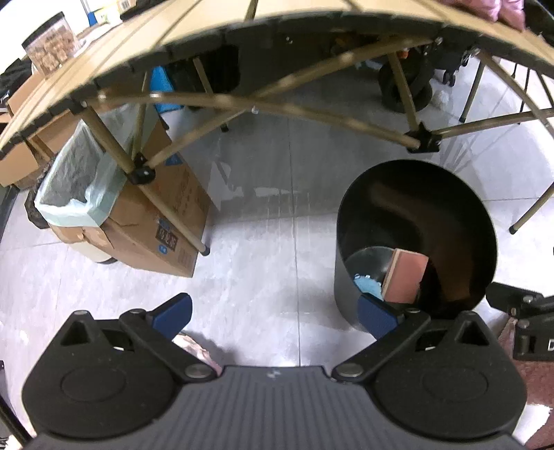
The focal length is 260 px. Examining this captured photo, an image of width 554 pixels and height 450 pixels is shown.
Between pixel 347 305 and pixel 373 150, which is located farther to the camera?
pixel 373 150

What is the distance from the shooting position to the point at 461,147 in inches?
24.43

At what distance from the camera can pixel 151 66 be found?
0.392 ft

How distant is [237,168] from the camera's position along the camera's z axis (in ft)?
2.33

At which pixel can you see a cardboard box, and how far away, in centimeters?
(166, 235), 47.7 centimeters

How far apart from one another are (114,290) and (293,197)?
0.56m

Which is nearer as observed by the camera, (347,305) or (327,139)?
(347,305)

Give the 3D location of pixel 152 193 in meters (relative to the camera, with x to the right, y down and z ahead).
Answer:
(-0.197, -0.063, 0.380)

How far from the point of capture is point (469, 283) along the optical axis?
28.0 centimetres

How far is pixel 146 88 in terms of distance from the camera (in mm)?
352

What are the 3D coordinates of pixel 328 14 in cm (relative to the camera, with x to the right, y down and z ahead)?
(2.7, -11.3, 9.6)

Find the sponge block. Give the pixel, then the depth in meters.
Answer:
(405, 277), 0.447 meters

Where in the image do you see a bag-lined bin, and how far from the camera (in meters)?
(72, 187), 0.408 meters

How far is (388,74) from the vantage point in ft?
2.02

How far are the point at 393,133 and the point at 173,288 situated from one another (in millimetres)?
562

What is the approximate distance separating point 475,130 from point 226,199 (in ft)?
1.91

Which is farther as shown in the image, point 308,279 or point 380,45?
point 308,279

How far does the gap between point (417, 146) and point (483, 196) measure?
490mm

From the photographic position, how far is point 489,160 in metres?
0.58

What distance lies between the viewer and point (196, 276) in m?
0.59
